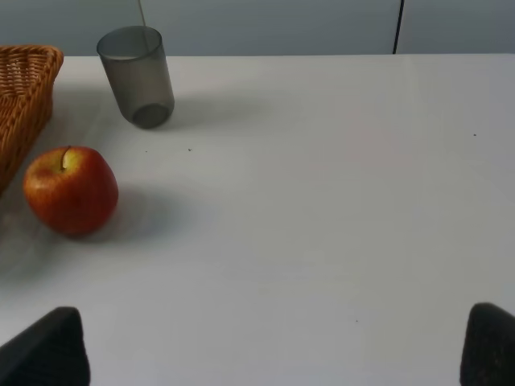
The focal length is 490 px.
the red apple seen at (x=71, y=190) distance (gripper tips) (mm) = 348
